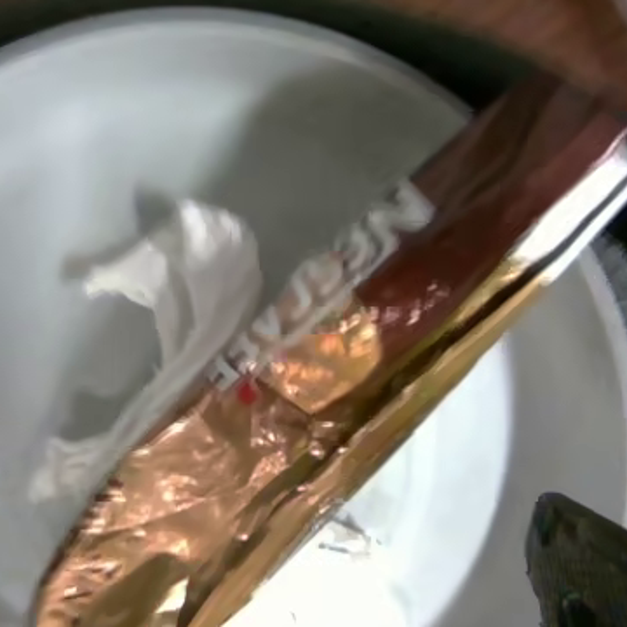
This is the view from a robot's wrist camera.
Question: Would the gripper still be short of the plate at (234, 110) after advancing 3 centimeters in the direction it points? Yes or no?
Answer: yes

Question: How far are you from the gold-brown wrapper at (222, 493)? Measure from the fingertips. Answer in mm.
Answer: 10 millimeters

